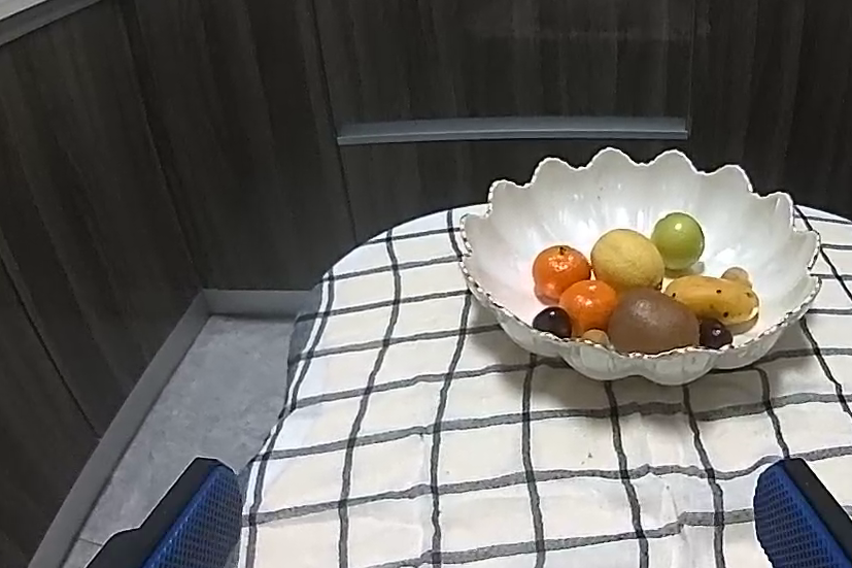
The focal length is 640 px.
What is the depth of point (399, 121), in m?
1.041
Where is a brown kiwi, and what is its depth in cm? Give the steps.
Position in the image: (645, 325)
Opposite edges: (609, 321), (697, 321)
Size in the image = 697 - 609 = 88 px
Real size: about 6.2 cm
Depth = focal length * real size / size in the image = 640 * 6.2 / 88 = 45.1 cm
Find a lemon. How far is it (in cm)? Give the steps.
Position in the image: (627, 260)
Opposite edges: (591, 263), (661, 256)
Size in the image = sqrt((661 - 591)^2 + (263 - 256)^2) = 70 px
Real size: about 5.6 cm
Depth = focal length * real size / size in the image = 640 * 5.6 / 70 = 51.2 cm
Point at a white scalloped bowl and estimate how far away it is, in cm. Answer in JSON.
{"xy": [753, 232], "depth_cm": 53.4}
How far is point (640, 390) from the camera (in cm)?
44.4
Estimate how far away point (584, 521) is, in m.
0.358
